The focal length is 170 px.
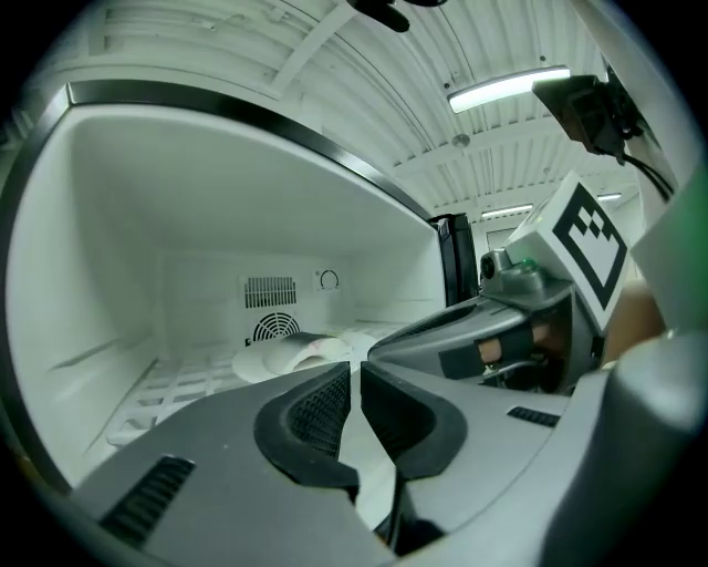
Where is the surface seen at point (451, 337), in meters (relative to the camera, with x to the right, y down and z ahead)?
(0.059, 0.033, 0.090)

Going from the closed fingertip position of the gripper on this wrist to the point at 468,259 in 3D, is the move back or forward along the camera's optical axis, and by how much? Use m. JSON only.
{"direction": "forward", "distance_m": 0.148}

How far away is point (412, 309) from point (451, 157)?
3.011 m

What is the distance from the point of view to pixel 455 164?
7.908 feet

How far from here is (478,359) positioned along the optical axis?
0.082 m

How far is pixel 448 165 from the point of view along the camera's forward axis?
2.468 meters

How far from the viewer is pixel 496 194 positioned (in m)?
3.176

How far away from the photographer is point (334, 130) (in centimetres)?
155.6

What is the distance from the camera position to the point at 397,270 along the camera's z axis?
1.062 ft

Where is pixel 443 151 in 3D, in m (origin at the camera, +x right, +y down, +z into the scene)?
(1.388, -2.051, 2.026)

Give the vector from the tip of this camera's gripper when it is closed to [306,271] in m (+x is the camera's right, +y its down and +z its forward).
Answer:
(-0.107, -0.075, 0.234)

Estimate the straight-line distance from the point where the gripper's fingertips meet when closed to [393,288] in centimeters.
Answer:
23.7

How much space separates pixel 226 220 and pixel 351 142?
2377 mm

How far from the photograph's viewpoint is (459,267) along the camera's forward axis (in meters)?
0.267

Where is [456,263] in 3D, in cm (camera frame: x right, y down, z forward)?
(18.2, -3.4, 26.9)

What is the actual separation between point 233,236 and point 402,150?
302.0 centimetres

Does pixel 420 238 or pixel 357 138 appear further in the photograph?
pixel 357 138

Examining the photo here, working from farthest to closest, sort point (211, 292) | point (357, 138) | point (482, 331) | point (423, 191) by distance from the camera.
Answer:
point (423, 191) → point (357, 138) → point (211, 292) → point (482, 331)

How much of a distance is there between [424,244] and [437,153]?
2932 mm

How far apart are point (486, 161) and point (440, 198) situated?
154.8 centimetres

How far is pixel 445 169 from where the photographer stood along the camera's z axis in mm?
2613

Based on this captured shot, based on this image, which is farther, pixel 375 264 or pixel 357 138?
pixel 357 138

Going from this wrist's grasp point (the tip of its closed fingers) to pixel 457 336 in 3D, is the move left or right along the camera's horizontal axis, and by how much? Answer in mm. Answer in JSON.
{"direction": "right", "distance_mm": 54}

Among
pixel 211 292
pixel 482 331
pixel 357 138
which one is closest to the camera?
pixel 482 331

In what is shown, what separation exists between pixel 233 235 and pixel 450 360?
0.262 metres

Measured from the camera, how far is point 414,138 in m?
1.949

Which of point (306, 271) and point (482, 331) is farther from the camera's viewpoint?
point (306, 271)
